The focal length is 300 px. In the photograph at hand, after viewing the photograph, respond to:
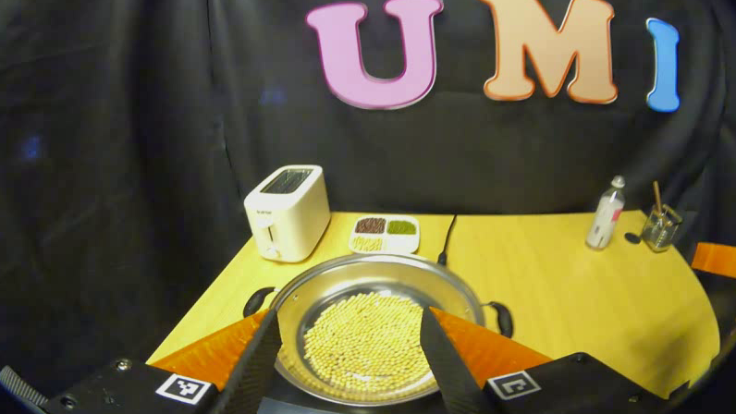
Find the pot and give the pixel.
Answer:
(376, 328)

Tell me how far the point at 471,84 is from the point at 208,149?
67.0 cm

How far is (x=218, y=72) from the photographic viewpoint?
24.11 inches

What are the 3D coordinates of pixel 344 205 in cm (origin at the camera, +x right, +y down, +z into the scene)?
(-6.3, -0.4, 78.4)

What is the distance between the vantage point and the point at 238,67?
23.62 inches

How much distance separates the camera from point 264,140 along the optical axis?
0.708 m

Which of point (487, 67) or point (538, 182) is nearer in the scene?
point (487, 67)

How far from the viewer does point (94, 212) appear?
1.319 ft

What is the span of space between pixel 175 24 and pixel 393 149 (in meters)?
0.660

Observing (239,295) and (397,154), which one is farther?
(397,154)

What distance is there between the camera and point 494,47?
474mm

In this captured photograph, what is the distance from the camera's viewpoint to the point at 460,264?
58.3 centimetres

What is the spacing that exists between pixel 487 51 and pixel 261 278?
0.708m

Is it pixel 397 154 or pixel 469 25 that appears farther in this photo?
pixel 397 154

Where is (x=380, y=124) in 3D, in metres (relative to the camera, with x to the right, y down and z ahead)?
(0.029, -0.208, 0.631)

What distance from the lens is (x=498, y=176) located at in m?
0.653

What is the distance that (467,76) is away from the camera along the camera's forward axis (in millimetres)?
526

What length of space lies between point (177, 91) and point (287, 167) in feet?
1.187
